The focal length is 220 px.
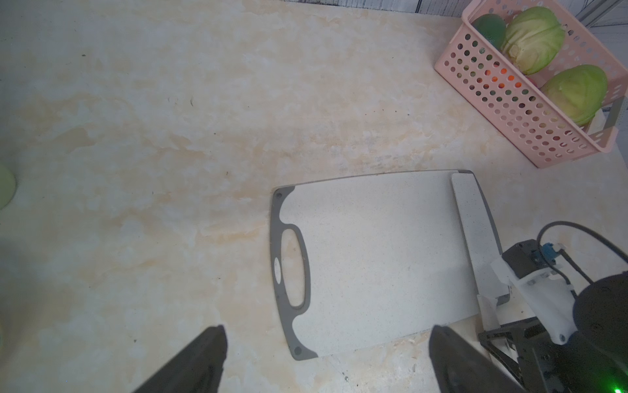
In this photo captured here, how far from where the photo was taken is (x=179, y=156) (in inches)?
10.64

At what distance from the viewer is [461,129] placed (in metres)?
0.379

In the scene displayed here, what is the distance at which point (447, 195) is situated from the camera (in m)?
0.340

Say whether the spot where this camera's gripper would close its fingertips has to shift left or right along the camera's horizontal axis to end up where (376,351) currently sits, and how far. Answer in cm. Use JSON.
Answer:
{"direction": "right", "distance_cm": 7.1}

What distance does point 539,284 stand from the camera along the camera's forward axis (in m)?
0.226

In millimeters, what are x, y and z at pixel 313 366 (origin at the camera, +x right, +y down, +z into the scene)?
(-6, 174, 249)

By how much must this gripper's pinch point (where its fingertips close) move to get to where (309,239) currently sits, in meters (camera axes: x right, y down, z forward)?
(-0.011, -0.006, 0.184)

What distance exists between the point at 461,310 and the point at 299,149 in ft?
0.998

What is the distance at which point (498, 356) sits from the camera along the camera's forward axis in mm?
264

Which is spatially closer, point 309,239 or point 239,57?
point 309,239

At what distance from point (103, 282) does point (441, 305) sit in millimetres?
398

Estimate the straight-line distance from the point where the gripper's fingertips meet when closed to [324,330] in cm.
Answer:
18.6

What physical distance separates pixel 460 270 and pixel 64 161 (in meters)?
0.509

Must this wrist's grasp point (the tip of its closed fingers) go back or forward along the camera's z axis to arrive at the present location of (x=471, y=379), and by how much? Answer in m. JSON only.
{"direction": "back", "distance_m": 0.030}

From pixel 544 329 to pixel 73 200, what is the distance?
0.501m

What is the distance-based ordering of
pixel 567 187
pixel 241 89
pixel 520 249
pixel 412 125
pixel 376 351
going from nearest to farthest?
1. pixel 520 249
2. pixel 376 351
3. pixel 241 89
4. pixel 412 125
5. pixel 567 187

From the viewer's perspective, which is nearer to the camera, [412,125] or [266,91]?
[266,91]

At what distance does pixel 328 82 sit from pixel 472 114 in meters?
0.265

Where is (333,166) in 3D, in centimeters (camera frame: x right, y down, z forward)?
(2.1, -4.8, 31.2)

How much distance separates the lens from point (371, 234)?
29.9cm

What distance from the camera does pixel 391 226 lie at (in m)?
0.308

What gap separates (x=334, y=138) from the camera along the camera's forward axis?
1.056 feet

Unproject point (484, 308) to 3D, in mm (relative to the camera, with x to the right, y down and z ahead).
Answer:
(235, 139, 310)

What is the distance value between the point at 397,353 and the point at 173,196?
32.6 cm

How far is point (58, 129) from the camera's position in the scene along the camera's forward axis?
0.818 ft

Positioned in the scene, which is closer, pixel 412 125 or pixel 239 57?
pixel 239 57

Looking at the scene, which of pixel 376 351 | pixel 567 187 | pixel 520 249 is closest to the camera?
pixel 520 249
